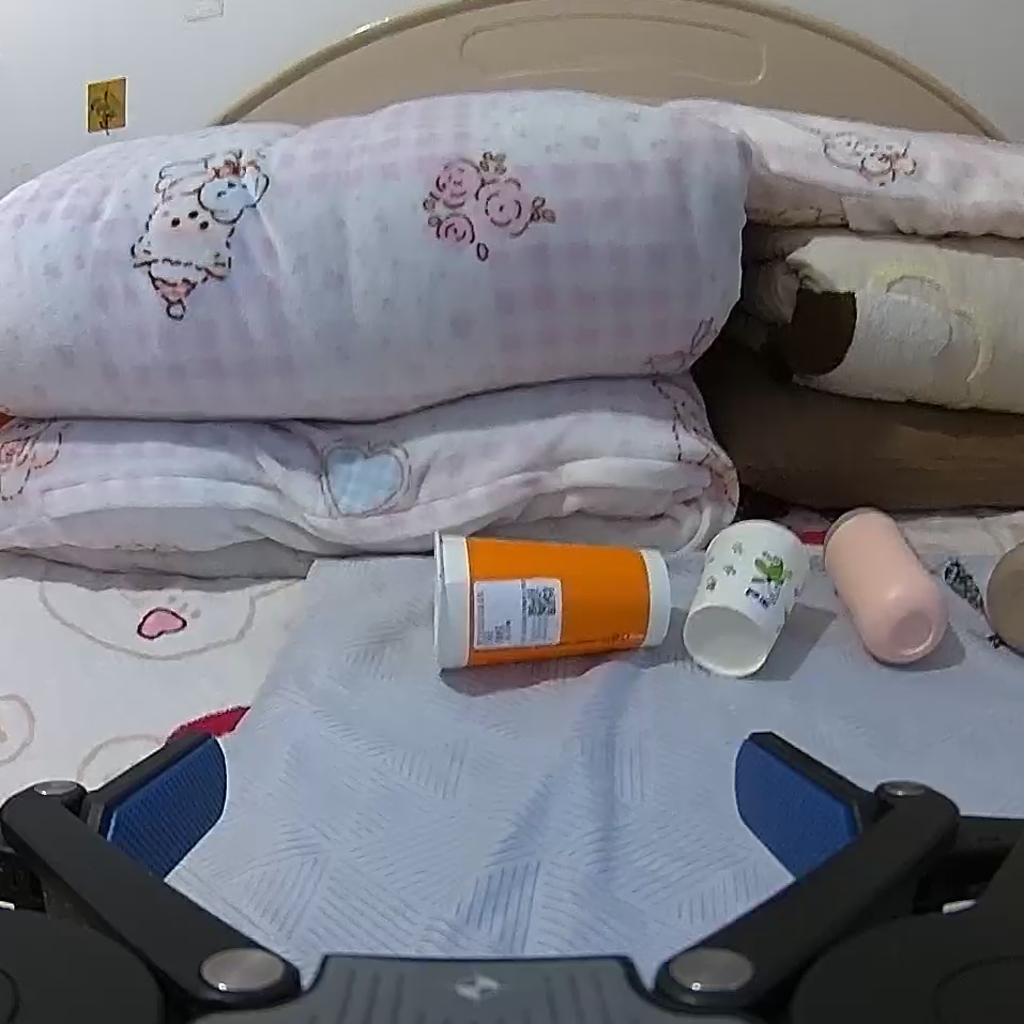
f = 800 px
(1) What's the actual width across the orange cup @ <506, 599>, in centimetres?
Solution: ~6.6 cm.
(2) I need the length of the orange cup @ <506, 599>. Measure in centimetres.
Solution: ~13.8 cm.
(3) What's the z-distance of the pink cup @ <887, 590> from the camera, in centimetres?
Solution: ~44.1 cm.
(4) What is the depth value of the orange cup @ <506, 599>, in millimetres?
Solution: ~443 mm.
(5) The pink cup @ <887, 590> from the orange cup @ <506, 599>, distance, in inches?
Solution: ~9.2 in.
